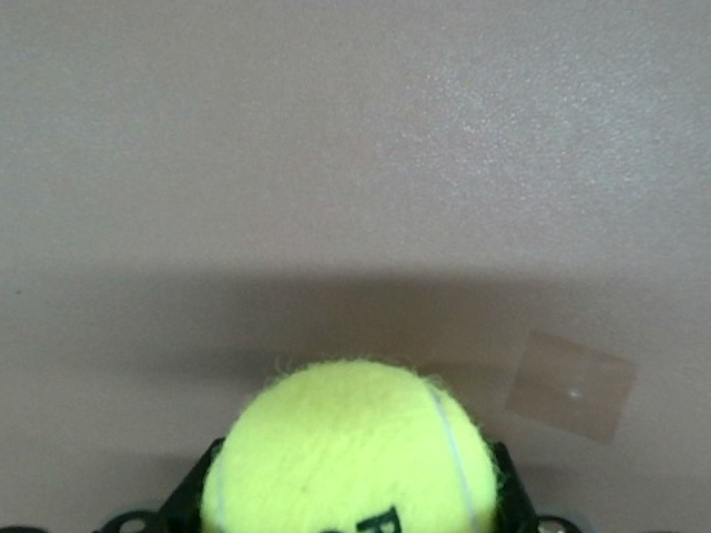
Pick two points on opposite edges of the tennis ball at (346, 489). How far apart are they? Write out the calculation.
Physical span: about 5.9 cm
Edges: (205, 489), (496, 489)
Span in pixels = 496 - 205 = 291 px
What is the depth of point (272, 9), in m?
0.161
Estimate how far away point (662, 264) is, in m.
0.152
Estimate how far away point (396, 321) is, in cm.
16.0
